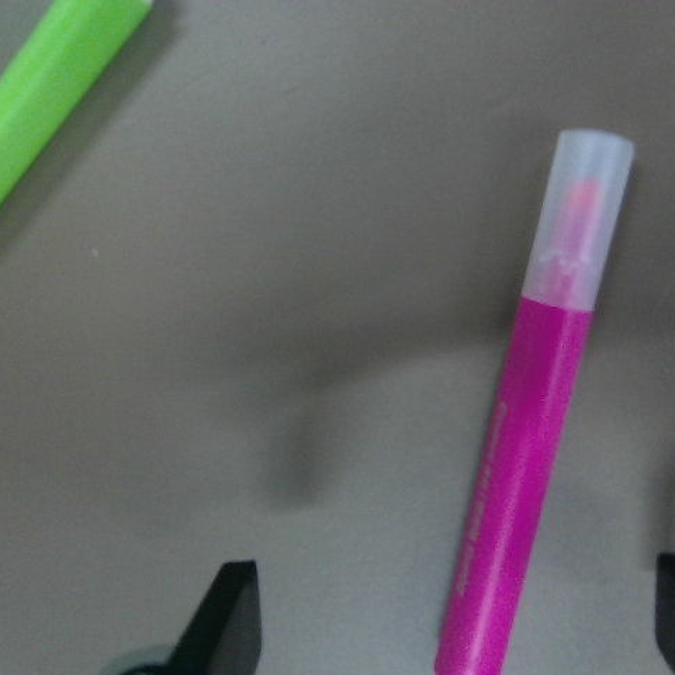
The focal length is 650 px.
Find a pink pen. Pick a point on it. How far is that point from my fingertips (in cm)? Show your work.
Where the fingertips would meet: at (453, 573), depth ~ 16.0 cm
Pink pen: at (591, 168), depth ~ 13.0 cm
Forward = object depth - fingertip depth = 13.0 - 16.0 = -3.0 cm
Right of the fingertips ~ 2.5 cm
Down from the fingertips ~ -9.1 cm
Straight-line distance = sqrt(forward**2 + right**2 + down**2) = sqrt((-3.0)**2 + 2.5**2 + (-9.1)**2) = 9.9 cm
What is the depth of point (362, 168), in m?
0.147
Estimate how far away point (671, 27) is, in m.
0.134
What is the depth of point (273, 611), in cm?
16.6
